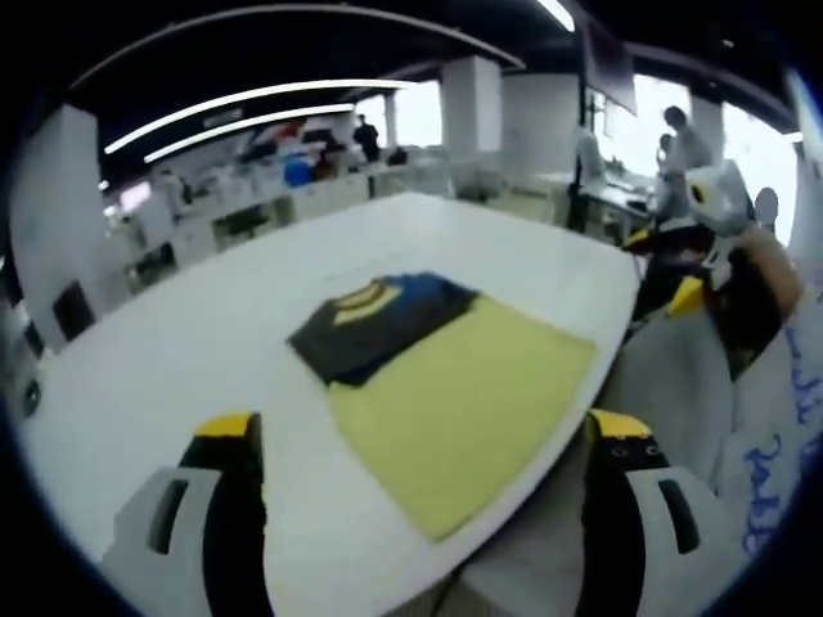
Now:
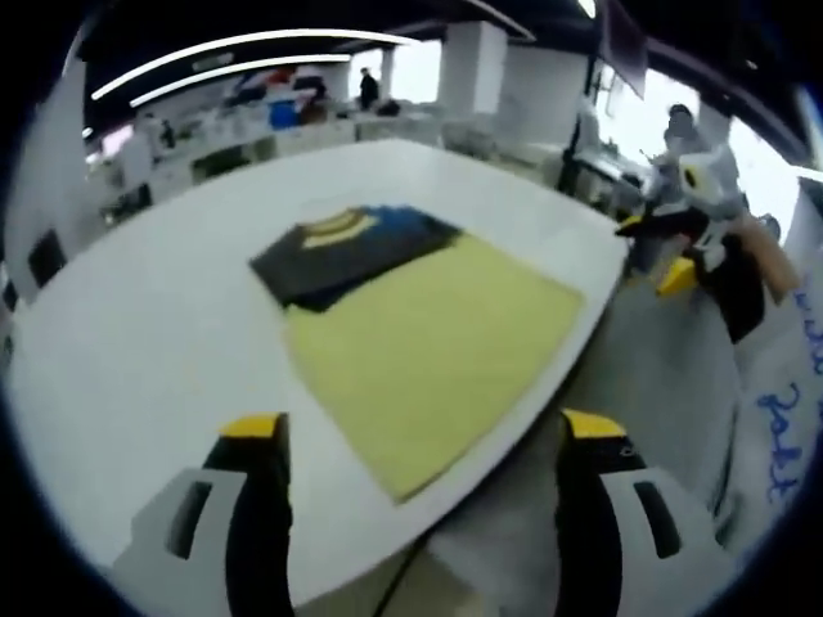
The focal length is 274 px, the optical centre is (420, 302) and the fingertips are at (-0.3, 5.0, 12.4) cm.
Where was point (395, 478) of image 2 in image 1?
[431, 522]
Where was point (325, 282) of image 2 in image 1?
[360, 358]
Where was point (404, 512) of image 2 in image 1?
[439, 549]
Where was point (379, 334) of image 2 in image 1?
[413, 405]
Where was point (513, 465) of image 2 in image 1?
[537, 502]
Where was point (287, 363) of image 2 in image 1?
[334, 434]
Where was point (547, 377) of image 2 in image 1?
[563, 424]
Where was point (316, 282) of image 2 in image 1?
[352, 359]
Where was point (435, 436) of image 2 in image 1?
[465, 487]
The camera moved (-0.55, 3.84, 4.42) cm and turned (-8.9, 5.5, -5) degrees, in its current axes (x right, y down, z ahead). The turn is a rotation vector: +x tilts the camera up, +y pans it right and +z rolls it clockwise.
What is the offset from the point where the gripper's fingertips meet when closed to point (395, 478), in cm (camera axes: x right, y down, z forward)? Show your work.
Match in image 1: (431, 522)
Lens distortion: too large to triangulate
Depth by eye ≈ 18.3 cm
Right of the camera ≈ -2.0 cm
Down from the camera ≈ 13.9 cm
Offset = (right, down, depth) − fingertips = (-2.0, 13.9, 18.3) − (-0.3, 5.0, 12.4) = (-1.7, 8.9, 5.9) cm
Between the fingers? no
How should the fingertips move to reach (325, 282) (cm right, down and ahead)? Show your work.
Match in image 1: (360, 358)
Lens distortion: too large to triangulate
Depth by eye ≈ 33.8 cm
Right of the camera ≈ -12.2 cm
Down from the camera ≈ -2.6 cm
Offset = (right, down, depth) − fingertips = (-12.2, -2.6, 33.8) − (-0.3, 5.0, 12.4) = (-11.9, -7.6, 21.4) cm
Between the fingers? no
